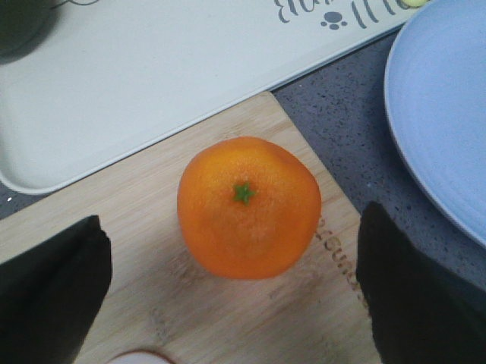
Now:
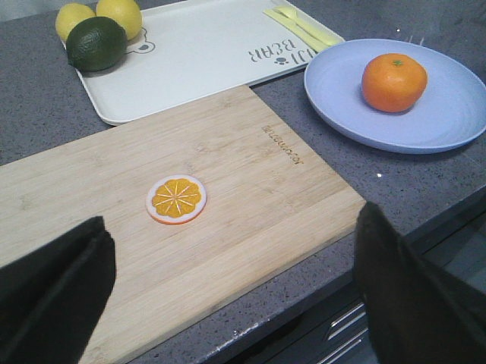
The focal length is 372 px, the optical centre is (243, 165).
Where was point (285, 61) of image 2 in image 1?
[341, 22]
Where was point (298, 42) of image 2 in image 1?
out of view
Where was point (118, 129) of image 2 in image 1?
[32, 214]
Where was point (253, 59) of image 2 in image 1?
[282, 17]
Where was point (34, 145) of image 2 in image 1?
out of view
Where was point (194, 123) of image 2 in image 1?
[171, 194]
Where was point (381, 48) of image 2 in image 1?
out of view
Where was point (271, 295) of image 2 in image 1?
out of view
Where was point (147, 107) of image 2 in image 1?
[88, 141]
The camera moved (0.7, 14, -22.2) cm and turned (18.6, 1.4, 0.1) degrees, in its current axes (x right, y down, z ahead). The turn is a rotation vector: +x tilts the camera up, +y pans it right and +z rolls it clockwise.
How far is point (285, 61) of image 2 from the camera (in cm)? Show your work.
In image 1: (341, 22)
Lens distortion: small
Corrected for the turn = (341, 22) rotated by (-18.6, -1.4, -0.1) degrees = (325, 150)
Parallax in y = 150 − 61 = 89 px
Pixels from centre = 150 − 165 = -15 px
Depth = (focal length × move down − pixels from centre × move ahead) / parallax = (372 × 14 − (-15) × (-22.2)) / 89 = (5208 − 333) / 89 = 4875 / 89 = 54.8 cm
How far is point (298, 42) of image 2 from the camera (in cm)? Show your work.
In image 1: out of view, so can't triangulate
Estimated depth ≈ 58.5 cm
